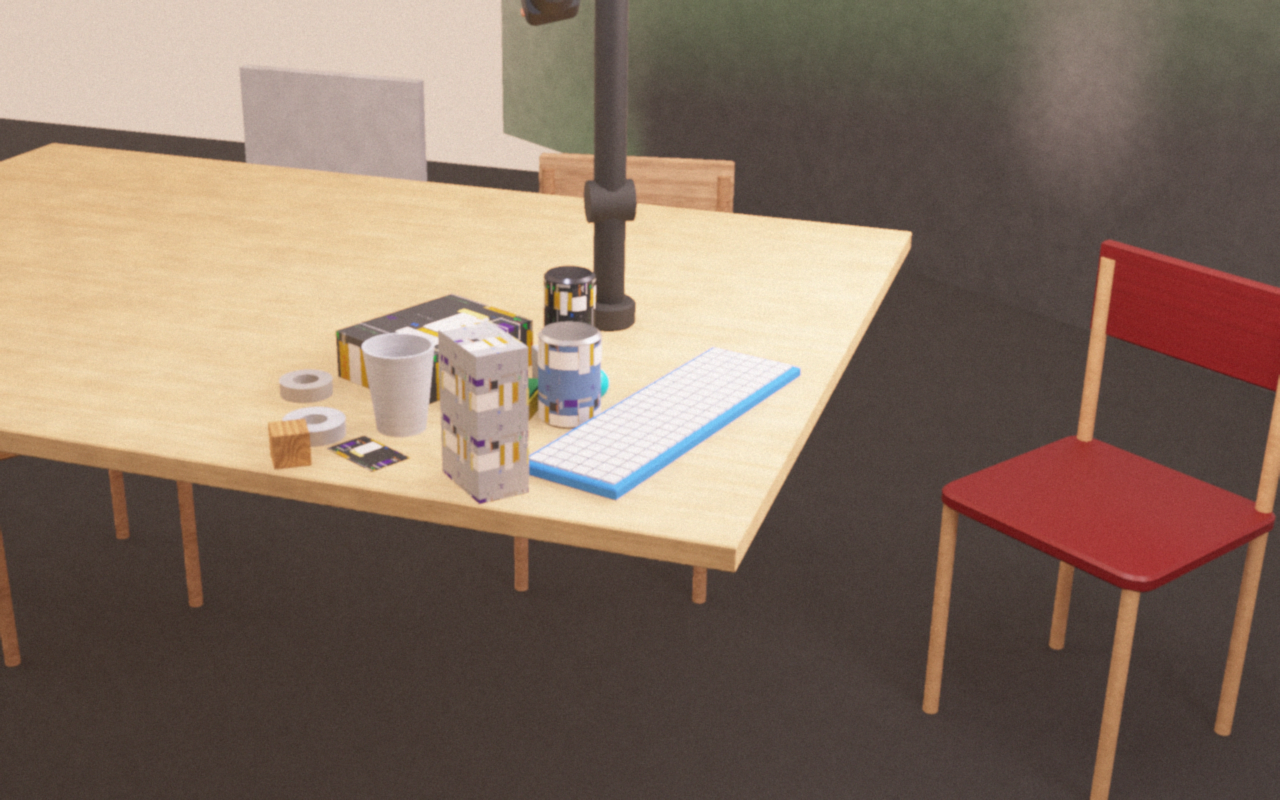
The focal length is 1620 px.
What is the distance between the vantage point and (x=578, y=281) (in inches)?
79.54

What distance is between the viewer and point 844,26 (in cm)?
551.8

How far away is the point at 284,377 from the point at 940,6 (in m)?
3.702

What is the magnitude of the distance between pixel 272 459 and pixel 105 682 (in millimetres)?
1516

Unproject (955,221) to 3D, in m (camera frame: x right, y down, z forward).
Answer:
(1.041, -0.589, 5.331)

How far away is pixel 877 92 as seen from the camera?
5470mm

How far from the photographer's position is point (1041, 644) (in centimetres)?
327.9

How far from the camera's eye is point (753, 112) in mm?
5971

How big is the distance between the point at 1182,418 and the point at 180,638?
268.6 cm

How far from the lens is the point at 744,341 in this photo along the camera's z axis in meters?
2.176

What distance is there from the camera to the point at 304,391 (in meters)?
1.944

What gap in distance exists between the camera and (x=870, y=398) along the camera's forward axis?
447.1 centimetres

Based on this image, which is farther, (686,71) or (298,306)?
(686,71)

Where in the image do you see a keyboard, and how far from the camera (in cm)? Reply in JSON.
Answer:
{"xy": [659, 423], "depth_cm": 187.1}

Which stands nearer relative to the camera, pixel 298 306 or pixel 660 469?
pixel 660 469

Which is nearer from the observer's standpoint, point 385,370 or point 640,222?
point 385,370

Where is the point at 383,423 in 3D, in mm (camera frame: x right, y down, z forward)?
(-295, 27, 1859)

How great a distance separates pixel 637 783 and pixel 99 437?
4.302 feet
